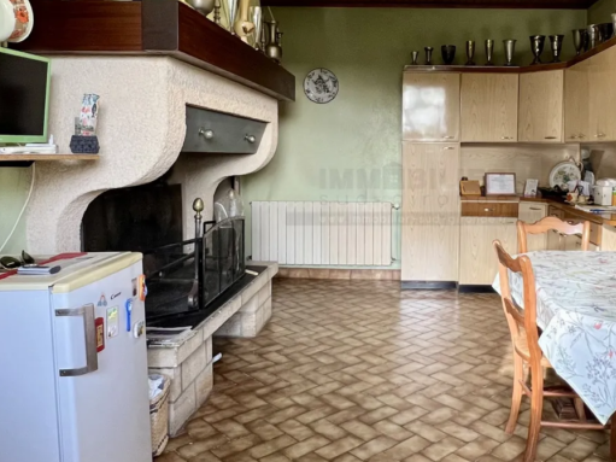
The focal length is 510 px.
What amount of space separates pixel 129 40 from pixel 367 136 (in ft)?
11.2

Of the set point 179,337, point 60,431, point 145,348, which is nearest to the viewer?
point 60,431

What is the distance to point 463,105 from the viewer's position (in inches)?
183

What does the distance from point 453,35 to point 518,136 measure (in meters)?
1.35

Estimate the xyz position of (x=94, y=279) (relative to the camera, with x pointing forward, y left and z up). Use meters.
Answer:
(1.89, 0.66, -0.14)

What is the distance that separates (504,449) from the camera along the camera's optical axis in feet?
7.23

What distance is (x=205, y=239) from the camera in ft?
10.3

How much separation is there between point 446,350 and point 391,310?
1004 millimetres

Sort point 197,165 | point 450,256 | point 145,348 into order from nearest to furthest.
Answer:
point 145,348, point 197,165, point 450,256

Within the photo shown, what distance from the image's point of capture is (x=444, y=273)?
488cm

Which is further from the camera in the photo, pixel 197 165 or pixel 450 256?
pixel 450 256

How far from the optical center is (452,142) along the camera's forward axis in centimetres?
470

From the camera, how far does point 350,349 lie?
3542 millimetres

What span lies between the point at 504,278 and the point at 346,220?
10.7 ft

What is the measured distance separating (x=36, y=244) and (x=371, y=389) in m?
1.77

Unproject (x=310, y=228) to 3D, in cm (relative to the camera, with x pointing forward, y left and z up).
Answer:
(540, -12, 5)

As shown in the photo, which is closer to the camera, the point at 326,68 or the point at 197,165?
the point at 197,165

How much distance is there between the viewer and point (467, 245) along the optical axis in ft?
15.5

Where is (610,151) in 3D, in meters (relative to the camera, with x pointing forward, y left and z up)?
(4.00, -2.71, 0.71)

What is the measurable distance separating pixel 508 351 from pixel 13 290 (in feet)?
9.02

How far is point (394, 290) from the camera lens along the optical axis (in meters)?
5.02

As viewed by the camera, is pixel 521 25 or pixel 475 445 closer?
pixel 475 445

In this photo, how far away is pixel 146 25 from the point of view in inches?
87.3
